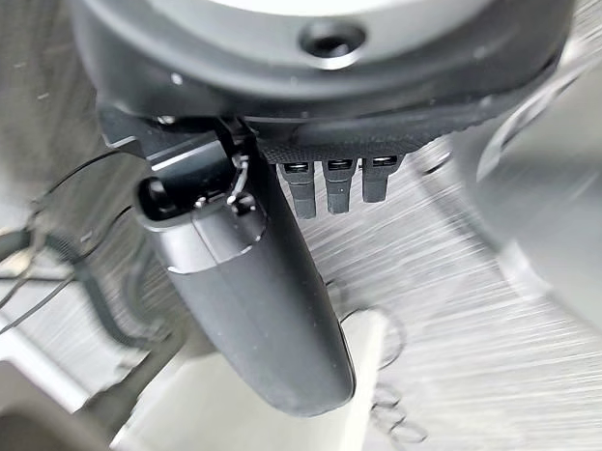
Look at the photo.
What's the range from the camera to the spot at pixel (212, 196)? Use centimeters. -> 7.1 centimeters
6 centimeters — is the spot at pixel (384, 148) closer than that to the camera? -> No
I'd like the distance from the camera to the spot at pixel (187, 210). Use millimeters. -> 70 millimeters
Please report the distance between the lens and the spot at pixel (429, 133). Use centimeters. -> 6.6 centimeters
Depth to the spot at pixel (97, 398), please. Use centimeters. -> 48.4 centimeters
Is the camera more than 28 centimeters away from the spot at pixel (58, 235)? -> Yes
